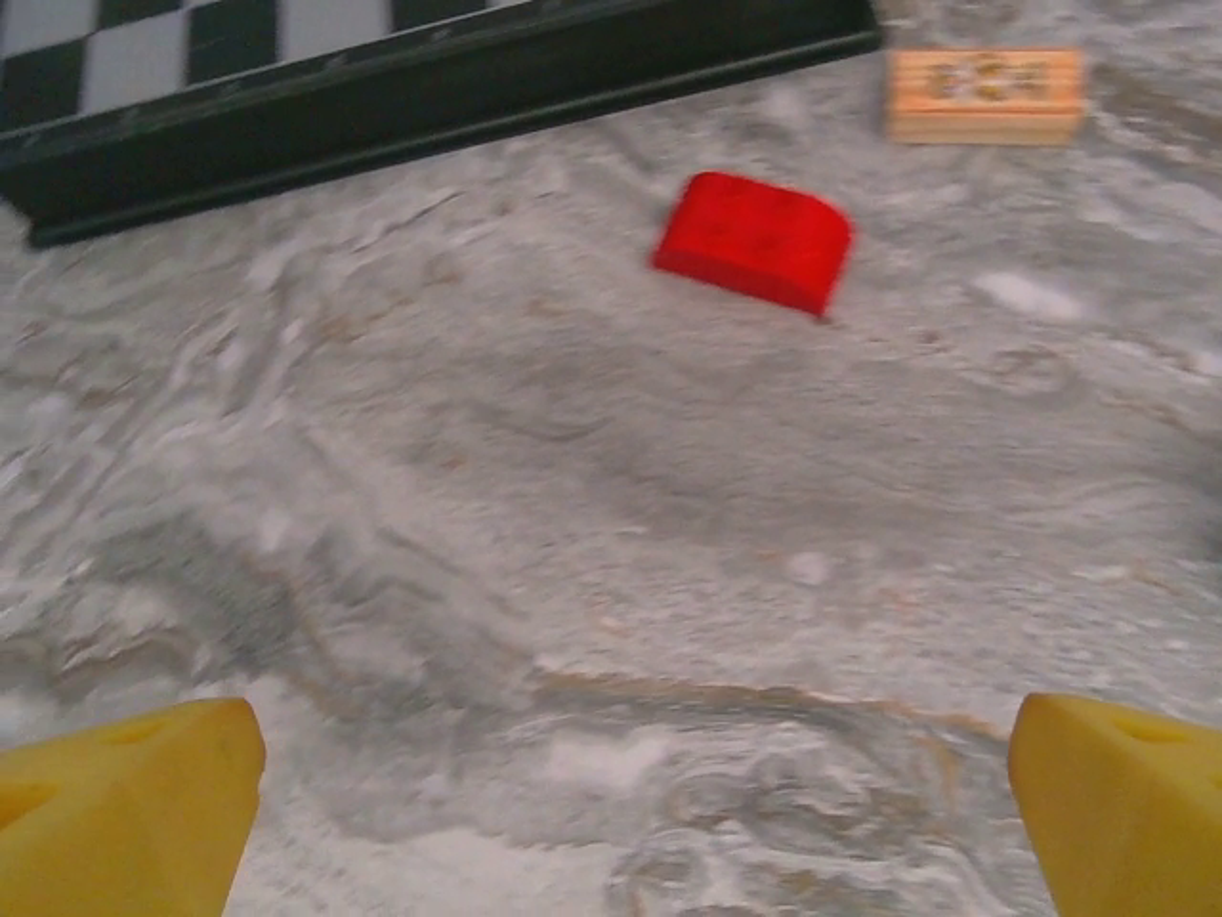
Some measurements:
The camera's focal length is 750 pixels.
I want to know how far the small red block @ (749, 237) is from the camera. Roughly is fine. 24 centimeters.
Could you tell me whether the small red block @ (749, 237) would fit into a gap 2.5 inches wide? Yes.
